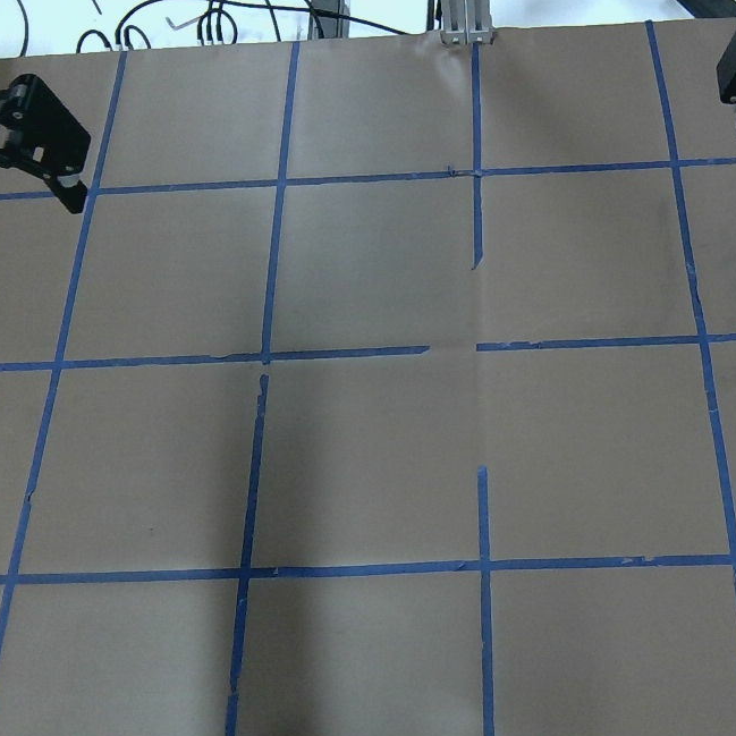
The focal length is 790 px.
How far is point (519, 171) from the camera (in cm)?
98.2
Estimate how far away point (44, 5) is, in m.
1.270
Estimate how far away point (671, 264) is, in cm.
91.1
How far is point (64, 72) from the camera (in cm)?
109.4
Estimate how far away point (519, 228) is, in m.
0.944
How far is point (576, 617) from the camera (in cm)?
76.2
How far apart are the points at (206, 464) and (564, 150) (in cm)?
56.6
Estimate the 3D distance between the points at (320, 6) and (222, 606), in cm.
87.9
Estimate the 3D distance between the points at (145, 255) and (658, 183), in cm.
62.6
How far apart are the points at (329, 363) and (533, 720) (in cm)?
42.1
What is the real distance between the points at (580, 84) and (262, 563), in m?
0.707
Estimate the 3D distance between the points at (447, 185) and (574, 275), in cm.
20.1
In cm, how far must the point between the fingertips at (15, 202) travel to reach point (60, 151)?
9.6
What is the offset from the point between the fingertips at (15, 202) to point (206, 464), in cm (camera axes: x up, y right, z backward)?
-22.0, 3.4, -30.3
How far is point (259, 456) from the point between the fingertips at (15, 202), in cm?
37.7
